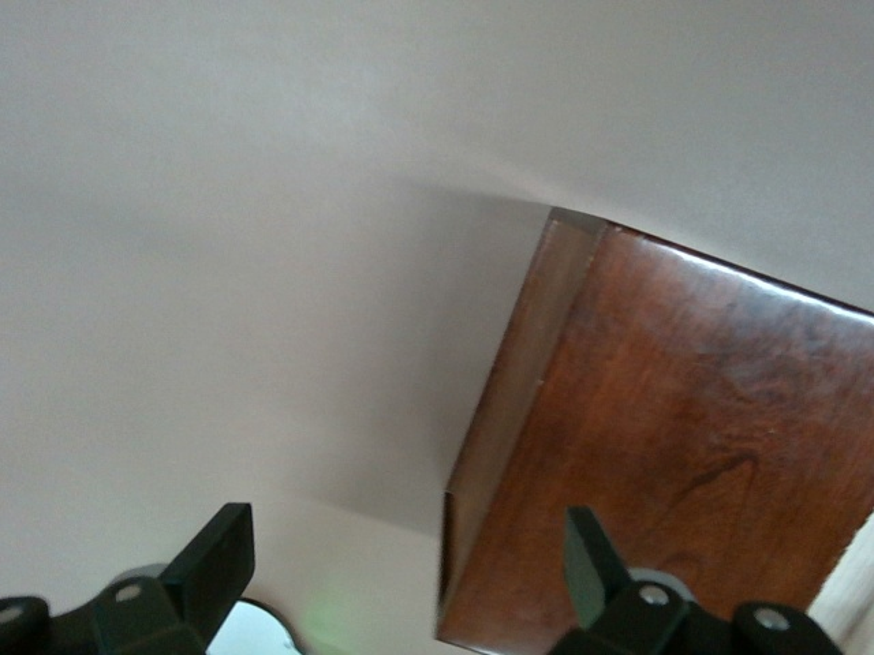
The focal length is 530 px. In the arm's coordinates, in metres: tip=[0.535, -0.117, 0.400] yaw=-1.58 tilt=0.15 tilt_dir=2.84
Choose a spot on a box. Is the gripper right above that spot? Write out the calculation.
Box: at (656, 437)
Where the gripper would land: (448, 302)
Gap right in the image ≈ 0.149 m
Gap up in the image ≈ -0.059 m
Image right, in the arm's axes = (cos(yaw), sin(yaw)) = (cos(-1.58), sin(-1.58)) = (-0.009, -1.000)
Image up, in the arm's axes = (-sin(yaw), cos(yaw)) = (1.000, -0.009)
Move = gap right × image right + gap up × image up = 0.149 × (-0.009, -1.000) + (-0.059) × (1.000, -0.009) = (-0.060, -0.148) m
Target = tip + move = (0.535, -0.117) + (-0.060, -0.148) = (0.475, -0.265) m
Distance to move = √((-0.060)² + (-0.148)²) = 0.160 m
Lined up (within 0.02 m)? 0.160 ≥ 0.02, so no
